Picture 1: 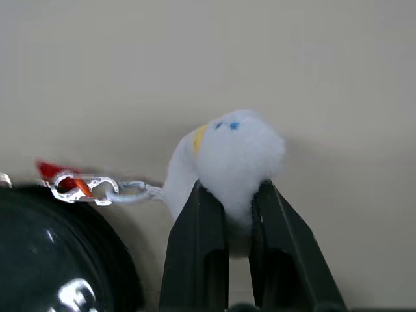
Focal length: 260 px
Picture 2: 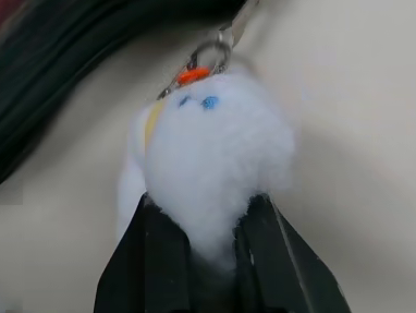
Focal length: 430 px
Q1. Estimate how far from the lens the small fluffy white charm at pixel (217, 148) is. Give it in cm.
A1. 7.1cm.

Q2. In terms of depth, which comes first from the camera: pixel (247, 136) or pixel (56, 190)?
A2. Pixel (247, 136).

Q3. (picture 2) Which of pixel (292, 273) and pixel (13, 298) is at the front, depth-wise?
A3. Pixel (292, 273).

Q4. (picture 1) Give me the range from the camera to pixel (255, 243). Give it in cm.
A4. 6.7cm.

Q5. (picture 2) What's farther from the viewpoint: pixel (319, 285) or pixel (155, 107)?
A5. Pixel (155, 107).

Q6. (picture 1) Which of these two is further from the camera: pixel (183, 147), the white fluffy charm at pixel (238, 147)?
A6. Pixel (183, 147).

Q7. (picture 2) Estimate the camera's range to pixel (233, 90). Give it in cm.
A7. 7.9cm.

